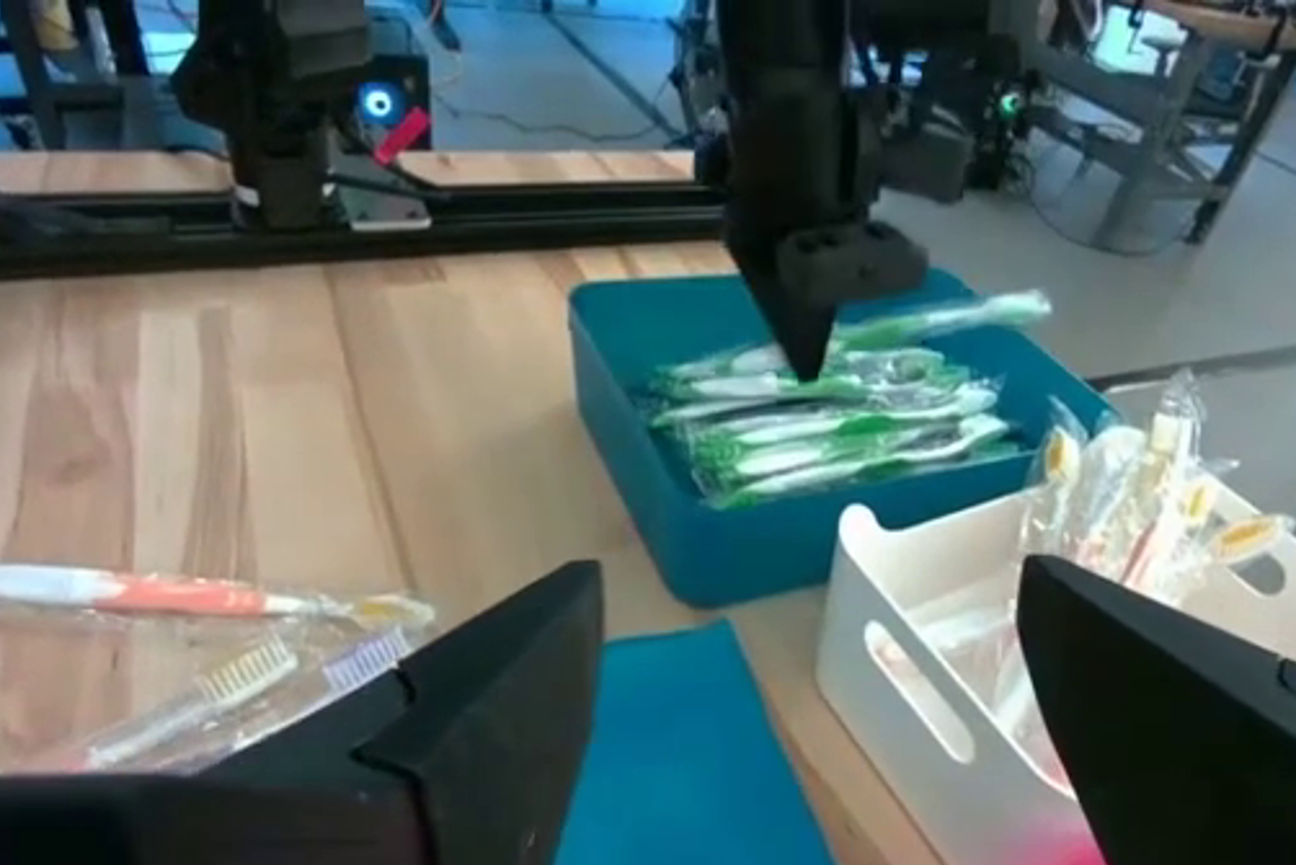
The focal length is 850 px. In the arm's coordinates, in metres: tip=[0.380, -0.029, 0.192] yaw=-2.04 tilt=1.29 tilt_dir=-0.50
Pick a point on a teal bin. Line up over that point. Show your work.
Teal bin: at (747, 553)
Spot straight below the gripper: below the image
Gap right in the image ≈ 0.007 m
Gap up in the image ≈ 0.184 m
Image right, in the arm's axes = (cos(yaw), sin(yaw)) = (cos(-2.04), sin(-2.04)) = (-0.452, -0.892)
Image up, in the arm's axes = (-sin(yaw), cos(yaw)) = (0.892, -0.452)
Move = gap right · image right + gap up · image up = 0.007 · (-0.452, -0.892) + 0.184 · (0.892, -0.452) = (0.161, -0.089) m
New position = tip + move = (0.380, -0.029) + (0.161, -0.089) = (0.541, -0.118) m
Distance to move = √(0.161² + (-0.089)²) = 0.184 m
Lined up before moving (within 0.02 m)? 0.184 ≥ 0.02, so no
